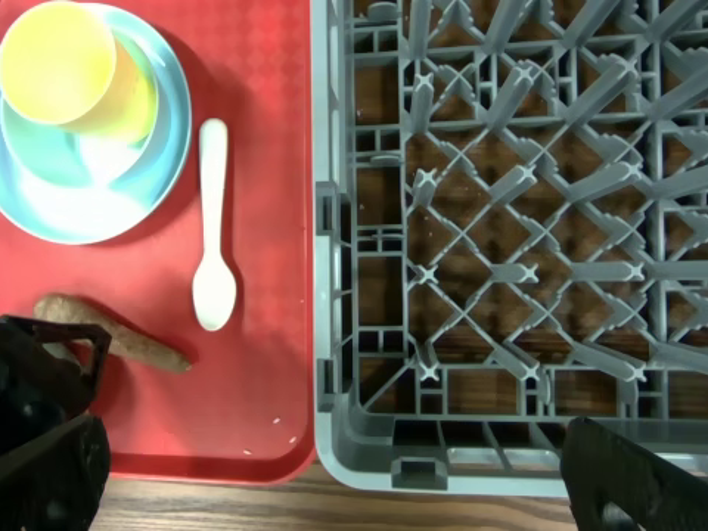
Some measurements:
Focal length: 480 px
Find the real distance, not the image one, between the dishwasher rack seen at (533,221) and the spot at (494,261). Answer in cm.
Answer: Approximately 3.9 cm.
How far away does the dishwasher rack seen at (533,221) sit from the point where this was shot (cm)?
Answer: Approximately 34.6 cm.
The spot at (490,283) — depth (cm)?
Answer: Approximately 34.7 cm.
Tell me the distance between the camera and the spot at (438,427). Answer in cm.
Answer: Approximately 33.2 cm.
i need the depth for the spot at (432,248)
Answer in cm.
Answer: Approximately 35.3 cm.
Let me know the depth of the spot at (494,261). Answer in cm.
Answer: Approximately 35.1 cm.
